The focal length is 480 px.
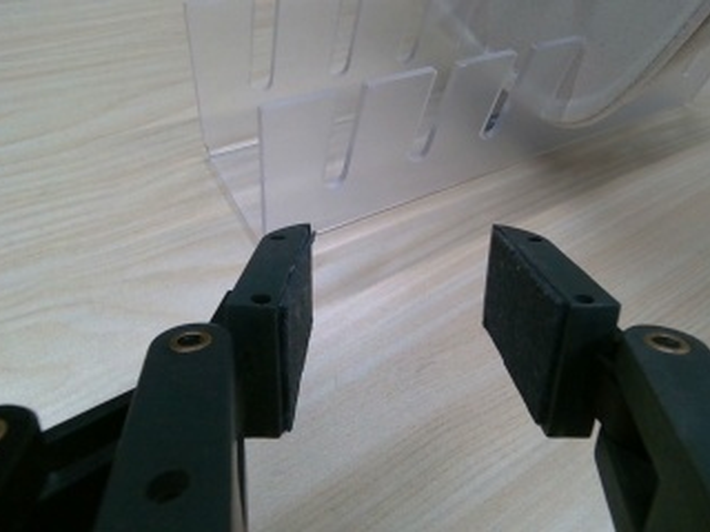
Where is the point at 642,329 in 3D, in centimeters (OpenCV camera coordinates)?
(4.6, 1.0, 7.6)

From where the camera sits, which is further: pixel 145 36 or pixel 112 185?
pixel 145 36

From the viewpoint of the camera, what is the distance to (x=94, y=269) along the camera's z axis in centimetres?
17.8

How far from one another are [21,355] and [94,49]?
184 millimetres

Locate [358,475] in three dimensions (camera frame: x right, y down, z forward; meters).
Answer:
(0.001, 0.063, 0.144)

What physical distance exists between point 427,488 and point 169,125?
0.640 feet

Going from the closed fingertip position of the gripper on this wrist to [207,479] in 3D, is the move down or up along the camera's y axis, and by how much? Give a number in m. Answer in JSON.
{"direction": "down", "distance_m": 0.027}

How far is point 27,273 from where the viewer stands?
17.4 cm

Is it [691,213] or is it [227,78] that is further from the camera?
[691,213]

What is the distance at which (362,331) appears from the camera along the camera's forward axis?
0.175 metres

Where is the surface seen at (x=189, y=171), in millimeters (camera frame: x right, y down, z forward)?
(-73, -42, 215)

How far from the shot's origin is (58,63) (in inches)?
9.90

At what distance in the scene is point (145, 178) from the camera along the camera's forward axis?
8.23 inches

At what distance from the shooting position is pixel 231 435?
0.190 ft

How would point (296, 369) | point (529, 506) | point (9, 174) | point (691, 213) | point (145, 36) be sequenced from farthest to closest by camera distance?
point (145, 36), point (691, 213), point (9, 174), point (529, 506), point (296, 369)

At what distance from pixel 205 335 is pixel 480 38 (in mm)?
229

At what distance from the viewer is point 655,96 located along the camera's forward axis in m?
0.272

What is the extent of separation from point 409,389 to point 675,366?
4.11 inches

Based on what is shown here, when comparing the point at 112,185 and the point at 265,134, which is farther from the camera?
the point at 112,185

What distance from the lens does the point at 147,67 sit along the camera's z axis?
0.848ft

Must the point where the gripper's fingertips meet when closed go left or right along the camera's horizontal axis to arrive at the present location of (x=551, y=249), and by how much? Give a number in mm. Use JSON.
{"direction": "right", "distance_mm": 33}

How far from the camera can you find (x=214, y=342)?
75mm

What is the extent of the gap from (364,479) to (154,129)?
182 mm

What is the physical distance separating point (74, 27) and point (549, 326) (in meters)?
0.307

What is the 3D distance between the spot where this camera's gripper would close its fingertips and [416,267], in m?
0.091

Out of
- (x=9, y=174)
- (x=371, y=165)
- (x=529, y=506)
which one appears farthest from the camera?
(x=9, y=174)

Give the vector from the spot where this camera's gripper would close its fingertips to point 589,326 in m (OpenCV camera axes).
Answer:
(0.031, 0.015, -0.029)
